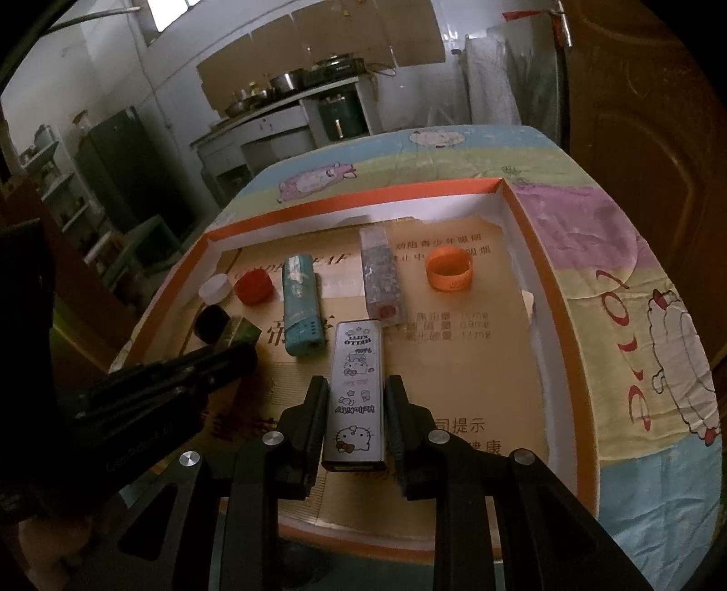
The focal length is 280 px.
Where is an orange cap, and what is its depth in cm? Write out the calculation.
Position in the image: (448, 265)
Endpoints: (425, 269), (472, 269)
Apparent size = 472 - 425 = 47 px
True size ≈ 2.9 cm
Depth = focal length × true size / apparent size = 280 × 2.9 / 47 = 17.3 cm
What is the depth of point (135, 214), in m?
1.762
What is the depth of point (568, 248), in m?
0.162
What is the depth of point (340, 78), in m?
1.078
